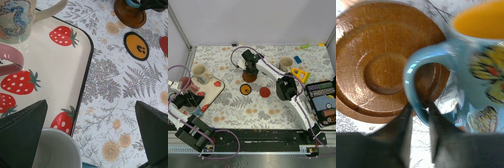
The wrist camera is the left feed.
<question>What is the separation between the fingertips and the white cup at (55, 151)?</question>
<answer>about 12.4 centimetres</answer>
